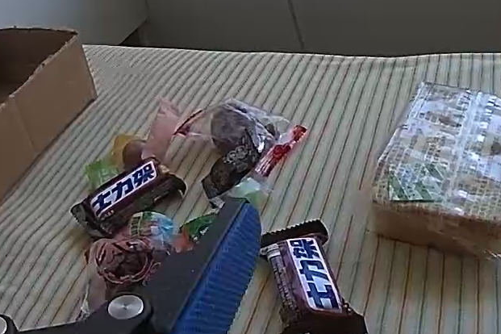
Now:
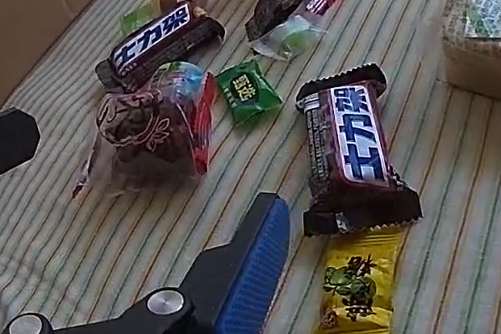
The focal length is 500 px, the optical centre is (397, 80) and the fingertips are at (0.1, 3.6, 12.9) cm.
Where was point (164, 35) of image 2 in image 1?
[135, 188]
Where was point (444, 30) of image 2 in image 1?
[373, 195]
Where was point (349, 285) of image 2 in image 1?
out of view
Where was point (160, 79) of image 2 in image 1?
[138, 226]
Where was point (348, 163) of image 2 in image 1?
[311, 296]
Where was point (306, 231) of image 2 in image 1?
out of view
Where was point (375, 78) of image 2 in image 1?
[320, 231]
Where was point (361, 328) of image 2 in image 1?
out of view
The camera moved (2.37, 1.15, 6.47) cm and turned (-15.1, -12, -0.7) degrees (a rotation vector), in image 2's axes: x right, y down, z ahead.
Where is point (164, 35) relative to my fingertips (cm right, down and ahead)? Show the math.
In image 1: (135, 188)
Lens distortion: too large to triangulate
Estimated depth ≈ 24.8 cm
Right of the camera ≈ -12.6 cm
Down from the camera ≈ -2.4 cm
From the fingertips = (right, down, depth) − fingertips = (-12.6, -2.4, 24.8) − (0.1, 3.6, 12.9) = (-12.7, -6.0, 11.9) cm
Between the fingers? no
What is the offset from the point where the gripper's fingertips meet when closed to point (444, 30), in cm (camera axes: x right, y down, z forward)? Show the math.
In image 1: (373, 195)
Lens distortion: small
Corrected for the turn = (373, 195) rotated by (15.1, 12, 0.7) degrees = (478, 62)
Disparity in x = 478 − 444 = 34 px
Pixels from centre = 478 − 397 = 81 px
Depth = (focal length × move right − pixels from centre × move ahead) ÷ disparity = (500 × 2.37 − 81 × 6.47) ÷ 34 = (1185 − 524.07) ÷ 34 = 660.93 ÷ 34 = 19.4 cm
Right of the camera = (x − centre x) × depth ÷ focal length = (444 − 397) × 19.4 ÷ 500 = 1.8 cm
Down from the camera = (y − centre y) × depth ÷ focal length = (30 − 80) × 19.4 ÷ 500 = -1.9 cm
From the fingertips = (right, down, depth) − fingertips = (1.8, -1.9, 19.4) − (0.1, 3.6, 12.9) = (1.7, -5.5, 6.5) cm
Between the fingers? no
